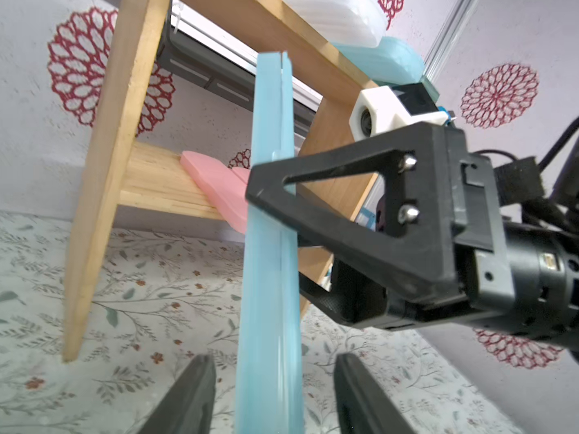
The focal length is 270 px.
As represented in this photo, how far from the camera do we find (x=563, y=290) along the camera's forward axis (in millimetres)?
123

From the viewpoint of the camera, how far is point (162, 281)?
48.0cm

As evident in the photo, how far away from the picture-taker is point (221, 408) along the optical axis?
0.34 m

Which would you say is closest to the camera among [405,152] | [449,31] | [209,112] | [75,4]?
[405,152]

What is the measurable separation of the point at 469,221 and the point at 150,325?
422 millimetres

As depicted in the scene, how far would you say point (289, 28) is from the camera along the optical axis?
285 millimetres

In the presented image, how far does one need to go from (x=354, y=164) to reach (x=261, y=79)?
3.80 inches

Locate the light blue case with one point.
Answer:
(269, 267)

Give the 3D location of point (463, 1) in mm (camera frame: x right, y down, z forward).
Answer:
(509, -593, 811)

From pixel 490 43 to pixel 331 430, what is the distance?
3.223 feet

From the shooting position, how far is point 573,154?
15.5 centimetres

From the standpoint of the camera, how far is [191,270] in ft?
1.77

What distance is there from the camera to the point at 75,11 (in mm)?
437

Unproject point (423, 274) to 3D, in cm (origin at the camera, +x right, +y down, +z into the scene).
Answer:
(4.4, 1.8, 9.2)

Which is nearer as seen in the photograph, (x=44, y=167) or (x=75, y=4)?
(x=75, y=4)

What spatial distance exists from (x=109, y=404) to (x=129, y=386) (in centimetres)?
2.6

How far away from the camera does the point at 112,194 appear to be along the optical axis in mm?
255

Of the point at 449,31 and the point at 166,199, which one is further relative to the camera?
the point at 449,31
